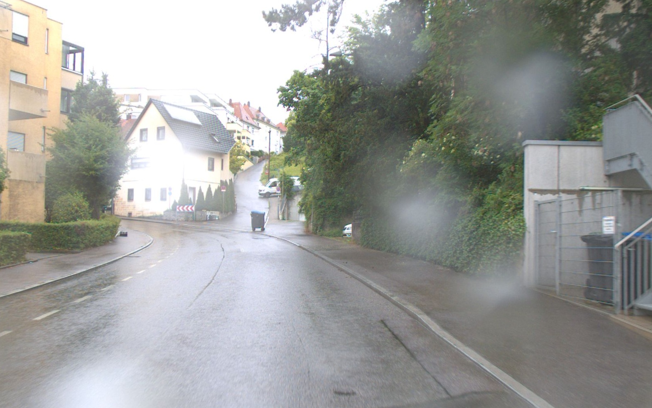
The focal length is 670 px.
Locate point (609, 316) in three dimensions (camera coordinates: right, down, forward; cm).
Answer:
(416, 157, 979)

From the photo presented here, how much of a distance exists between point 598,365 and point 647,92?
1193 centimetres

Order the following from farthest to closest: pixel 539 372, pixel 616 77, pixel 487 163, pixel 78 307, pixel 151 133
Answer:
pixel 151 133, pixel 487 163, pixel 616 77, pixel 78 307, pixel 539 372

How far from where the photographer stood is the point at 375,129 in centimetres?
2617

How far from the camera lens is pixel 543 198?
1325cm

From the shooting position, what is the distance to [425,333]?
896cm

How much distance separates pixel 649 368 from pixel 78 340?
654 centimetres

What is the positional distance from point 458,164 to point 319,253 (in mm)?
8089

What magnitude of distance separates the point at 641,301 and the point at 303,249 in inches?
808

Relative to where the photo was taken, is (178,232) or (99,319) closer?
(99,319)

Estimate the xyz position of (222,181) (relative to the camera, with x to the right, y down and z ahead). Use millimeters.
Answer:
(-10350, -2104, 66567)

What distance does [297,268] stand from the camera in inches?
760

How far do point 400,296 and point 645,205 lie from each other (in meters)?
5.29

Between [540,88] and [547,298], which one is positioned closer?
[547,298]

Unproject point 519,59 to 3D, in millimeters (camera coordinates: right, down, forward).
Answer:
(4347, -3106, 15077)

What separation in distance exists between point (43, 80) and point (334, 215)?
1848 centimetres

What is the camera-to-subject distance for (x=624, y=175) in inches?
525

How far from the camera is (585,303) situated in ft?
35.9

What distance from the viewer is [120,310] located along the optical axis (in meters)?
10.8

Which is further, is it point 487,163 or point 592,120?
point 487,163

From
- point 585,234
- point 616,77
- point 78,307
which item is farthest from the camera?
point 616,77

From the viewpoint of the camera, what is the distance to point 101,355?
7.30 m

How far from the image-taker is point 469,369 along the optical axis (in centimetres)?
687
